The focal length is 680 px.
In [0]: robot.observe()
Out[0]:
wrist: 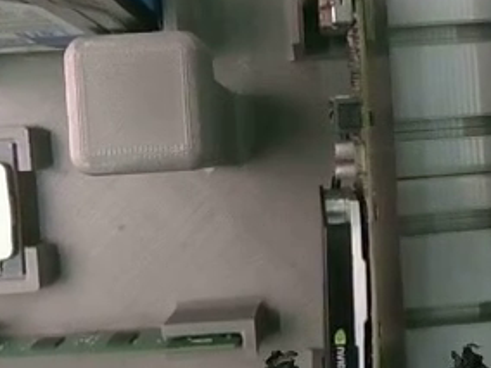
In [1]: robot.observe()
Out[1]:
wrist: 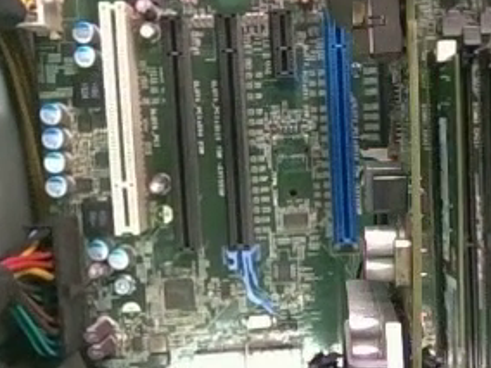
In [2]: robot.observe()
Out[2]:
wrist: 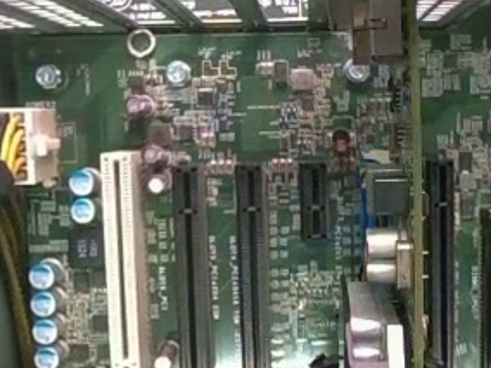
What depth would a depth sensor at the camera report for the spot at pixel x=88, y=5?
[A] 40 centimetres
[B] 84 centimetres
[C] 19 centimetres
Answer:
[C] 19 centimetres
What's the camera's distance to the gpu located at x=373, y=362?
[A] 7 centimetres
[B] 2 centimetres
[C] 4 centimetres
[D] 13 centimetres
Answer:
[D] 13 centimetres
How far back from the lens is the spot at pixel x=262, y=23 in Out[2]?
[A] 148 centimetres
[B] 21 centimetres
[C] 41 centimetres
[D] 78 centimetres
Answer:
[B] 21 centimetres
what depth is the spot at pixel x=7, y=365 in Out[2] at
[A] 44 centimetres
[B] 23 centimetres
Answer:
[B] 23 centimetres
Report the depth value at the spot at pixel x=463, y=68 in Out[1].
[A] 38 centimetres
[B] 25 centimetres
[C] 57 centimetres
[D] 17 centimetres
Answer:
[B] 25 centimetres
